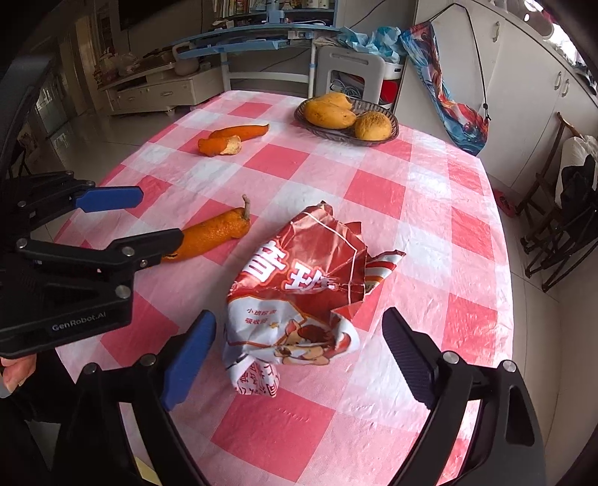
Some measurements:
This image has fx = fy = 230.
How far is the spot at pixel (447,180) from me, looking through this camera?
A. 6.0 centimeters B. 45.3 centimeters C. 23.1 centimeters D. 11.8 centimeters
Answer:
C
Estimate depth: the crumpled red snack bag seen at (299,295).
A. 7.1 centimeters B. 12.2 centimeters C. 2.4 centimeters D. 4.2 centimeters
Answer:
B
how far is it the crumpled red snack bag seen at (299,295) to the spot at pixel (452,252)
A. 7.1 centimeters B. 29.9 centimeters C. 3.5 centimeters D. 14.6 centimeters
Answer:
D
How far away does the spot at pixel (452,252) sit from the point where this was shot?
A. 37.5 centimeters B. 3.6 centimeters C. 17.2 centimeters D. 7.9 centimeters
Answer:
C
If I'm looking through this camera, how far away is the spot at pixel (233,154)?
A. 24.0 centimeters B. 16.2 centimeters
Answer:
A
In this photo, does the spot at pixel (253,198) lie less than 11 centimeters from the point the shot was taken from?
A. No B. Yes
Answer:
A
